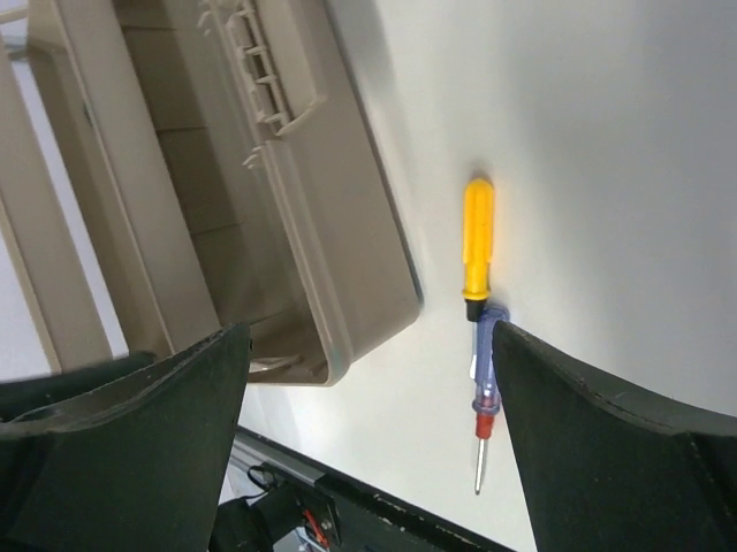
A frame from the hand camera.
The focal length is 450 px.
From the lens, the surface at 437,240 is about 34.3 centimetres away.
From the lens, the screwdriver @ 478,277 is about 30.8 centimetres away.
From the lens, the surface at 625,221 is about 24.0 centimetres away.
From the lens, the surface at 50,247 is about 41.6 centimetres away.
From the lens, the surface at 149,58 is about 44.7 centimetres away.
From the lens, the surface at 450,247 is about 33.4 centimetres away.
